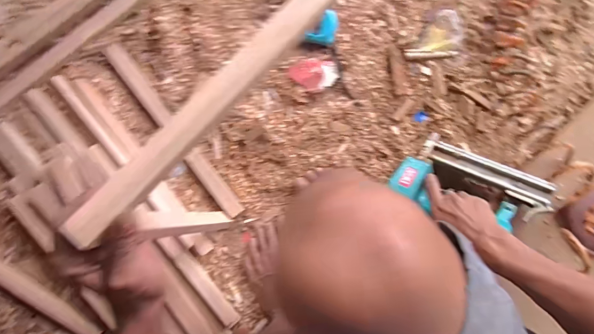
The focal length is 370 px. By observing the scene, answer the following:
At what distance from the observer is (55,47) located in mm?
632

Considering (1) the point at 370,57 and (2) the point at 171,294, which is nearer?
(2) the point at 171,294

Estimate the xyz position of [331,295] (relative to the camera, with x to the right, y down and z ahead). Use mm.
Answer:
(19, 69, 195)

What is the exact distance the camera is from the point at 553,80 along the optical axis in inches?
23.86

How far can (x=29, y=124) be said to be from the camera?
24.60 inches

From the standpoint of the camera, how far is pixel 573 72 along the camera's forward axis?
606 millimetres

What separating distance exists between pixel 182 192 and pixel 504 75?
1.938 feet

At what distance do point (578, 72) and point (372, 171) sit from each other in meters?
0.41

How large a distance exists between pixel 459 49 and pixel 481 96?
9.3 centimetres

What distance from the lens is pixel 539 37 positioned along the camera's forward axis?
620 millimetres

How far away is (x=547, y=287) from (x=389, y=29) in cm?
46.9

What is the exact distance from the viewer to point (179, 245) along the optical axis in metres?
0.59

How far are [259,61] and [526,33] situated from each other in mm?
569

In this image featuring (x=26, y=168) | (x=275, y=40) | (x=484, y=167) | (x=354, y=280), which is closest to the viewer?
(x=354, y=280)

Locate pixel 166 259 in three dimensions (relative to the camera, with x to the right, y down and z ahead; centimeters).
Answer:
(-19.2, 14.0, 57.2)

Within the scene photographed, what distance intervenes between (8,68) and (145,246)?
1.193 ft

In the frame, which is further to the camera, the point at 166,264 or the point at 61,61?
the point at 61,61

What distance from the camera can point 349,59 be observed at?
625 millimetres

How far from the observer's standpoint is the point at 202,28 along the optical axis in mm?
641

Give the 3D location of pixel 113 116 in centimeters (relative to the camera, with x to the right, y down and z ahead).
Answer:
(-29.7, -8.2, 63.6)

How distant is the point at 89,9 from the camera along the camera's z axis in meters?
0.64

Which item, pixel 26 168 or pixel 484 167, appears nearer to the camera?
pixel 484 167

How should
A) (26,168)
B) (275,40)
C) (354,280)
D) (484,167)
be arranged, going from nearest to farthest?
(354,280), (275,40), (484,167), (26,168)
